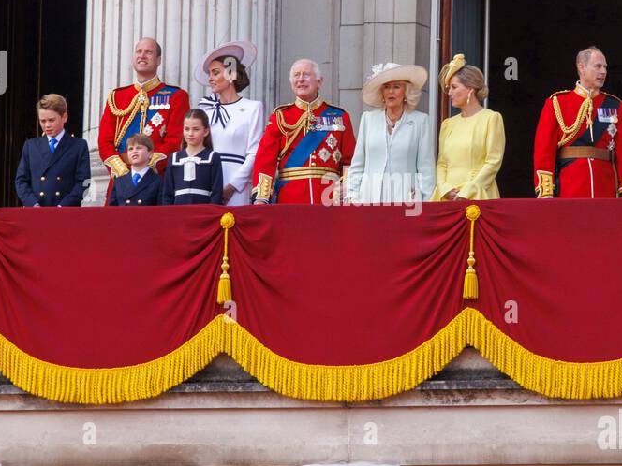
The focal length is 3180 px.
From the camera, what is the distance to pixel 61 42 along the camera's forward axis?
36.5 m

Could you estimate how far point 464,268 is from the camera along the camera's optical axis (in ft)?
86.2

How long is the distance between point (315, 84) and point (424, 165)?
1234 mm

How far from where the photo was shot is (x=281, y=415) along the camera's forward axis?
1041 inches

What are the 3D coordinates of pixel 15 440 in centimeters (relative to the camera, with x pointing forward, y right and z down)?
(2702, -250, 176)

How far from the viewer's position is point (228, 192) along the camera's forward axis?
92.3 feet

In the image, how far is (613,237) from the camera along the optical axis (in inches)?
1018

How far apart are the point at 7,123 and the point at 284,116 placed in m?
8.17

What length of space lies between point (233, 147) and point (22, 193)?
76.6 inches

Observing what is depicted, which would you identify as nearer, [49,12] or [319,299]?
[319,299]

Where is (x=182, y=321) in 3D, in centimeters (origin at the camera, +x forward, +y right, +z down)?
(2665, -108, 74)

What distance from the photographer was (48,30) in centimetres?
3631

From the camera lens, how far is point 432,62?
31702 mm

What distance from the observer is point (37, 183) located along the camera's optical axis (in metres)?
28.5

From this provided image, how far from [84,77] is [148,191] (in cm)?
656

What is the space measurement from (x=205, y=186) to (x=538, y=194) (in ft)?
9.40

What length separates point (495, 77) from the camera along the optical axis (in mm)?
38715

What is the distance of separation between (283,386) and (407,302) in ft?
4.06

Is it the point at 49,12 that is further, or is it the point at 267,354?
the point at 49,12

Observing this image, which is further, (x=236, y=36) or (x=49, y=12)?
(x=49, y=12)

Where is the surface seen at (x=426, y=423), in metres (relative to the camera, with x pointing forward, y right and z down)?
(26.14, 0.95, 1.57)
